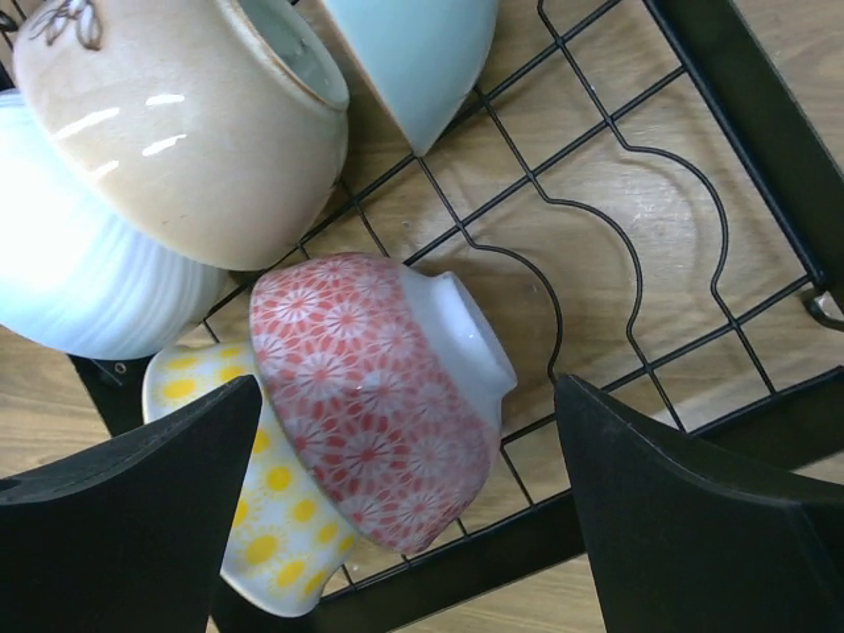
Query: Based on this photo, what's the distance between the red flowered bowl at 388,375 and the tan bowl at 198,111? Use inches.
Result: 3.8 in
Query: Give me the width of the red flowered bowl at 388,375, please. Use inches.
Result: 2.9 in
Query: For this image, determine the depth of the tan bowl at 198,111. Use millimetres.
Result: 153 mm
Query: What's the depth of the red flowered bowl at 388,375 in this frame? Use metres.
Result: 0.147 m
